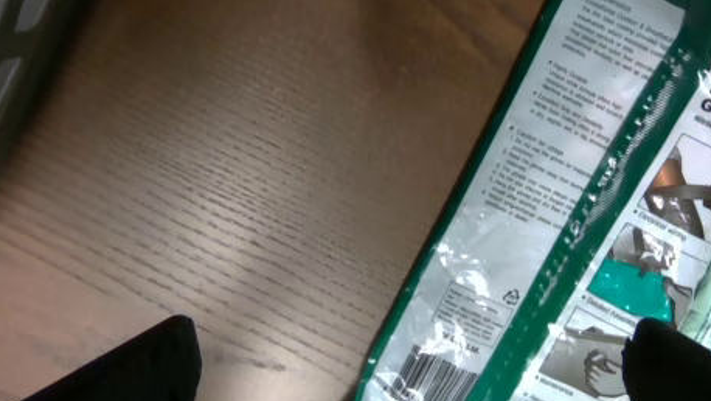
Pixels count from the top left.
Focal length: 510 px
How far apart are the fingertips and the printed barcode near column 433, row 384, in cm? 17.3
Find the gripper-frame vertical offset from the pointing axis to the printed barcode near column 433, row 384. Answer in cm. down: 13.6
